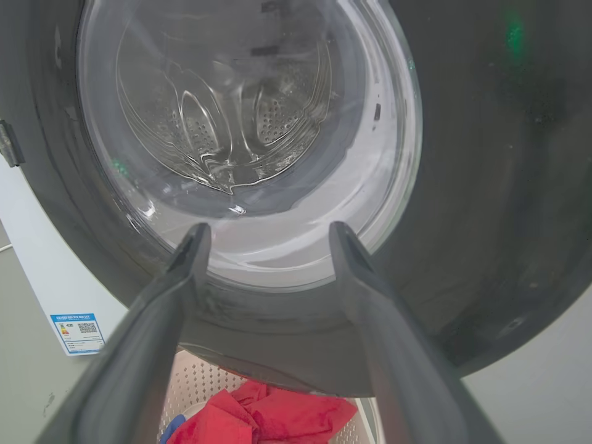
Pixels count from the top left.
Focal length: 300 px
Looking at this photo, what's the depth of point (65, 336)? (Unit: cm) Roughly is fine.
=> About 50 cm.
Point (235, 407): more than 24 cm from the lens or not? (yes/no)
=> Yes.
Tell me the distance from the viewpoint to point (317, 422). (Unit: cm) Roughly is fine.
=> About 43 cm.
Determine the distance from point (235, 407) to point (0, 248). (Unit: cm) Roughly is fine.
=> About 84 cm.
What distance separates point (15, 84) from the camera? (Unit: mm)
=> About 261 mm.
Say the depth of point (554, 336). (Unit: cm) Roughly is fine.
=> About 75 cm.
